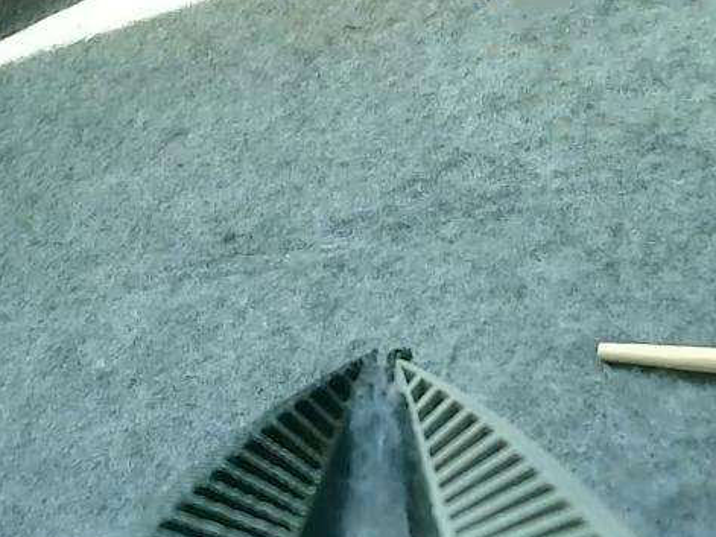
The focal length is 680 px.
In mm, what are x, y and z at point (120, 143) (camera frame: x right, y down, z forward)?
(-100, -53, 297)

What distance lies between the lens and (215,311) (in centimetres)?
23.3

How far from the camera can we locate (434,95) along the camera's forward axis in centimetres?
23.0

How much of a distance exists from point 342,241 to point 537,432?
8.8cm

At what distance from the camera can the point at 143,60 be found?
0.318 metres

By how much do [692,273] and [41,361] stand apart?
22.2 cm

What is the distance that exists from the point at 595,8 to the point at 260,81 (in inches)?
5.07

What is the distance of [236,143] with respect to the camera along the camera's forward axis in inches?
10.39

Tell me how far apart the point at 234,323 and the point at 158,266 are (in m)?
0.046

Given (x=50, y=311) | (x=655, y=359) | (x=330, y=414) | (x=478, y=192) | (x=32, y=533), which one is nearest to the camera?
(x=330, y=414)

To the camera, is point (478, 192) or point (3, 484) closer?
point (478, 192)

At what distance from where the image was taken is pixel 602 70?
8.04 inches

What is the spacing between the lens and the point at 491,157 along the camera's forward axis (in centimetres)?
20.9

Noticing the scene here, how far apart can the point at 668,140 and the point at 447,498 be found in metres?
0.136

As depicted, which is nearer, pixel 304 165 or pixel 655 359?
pixel 655 359

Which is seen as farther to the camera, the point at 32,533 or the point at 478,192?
the point at 32,533

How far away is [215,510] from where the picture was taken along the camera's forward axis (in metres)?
0.089

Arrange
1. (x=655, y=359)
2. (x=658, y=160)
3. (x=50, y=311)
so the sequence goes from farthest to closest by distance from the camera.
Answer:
(x=50, y=311) → (x=658, y=160) → (x=655, y=359)

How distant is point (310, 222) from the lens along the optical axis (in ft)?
0.754

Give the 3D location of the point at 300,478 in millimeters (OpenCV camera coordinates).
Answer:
(-8, 30, 99)

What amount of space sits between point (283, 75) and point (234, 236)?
0.232 feet

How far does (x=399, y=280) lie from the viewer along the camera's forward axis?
20.5 centimetres

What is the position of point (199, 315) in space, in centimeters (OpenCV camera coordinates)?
(-5.3, 1.6, 23.5)
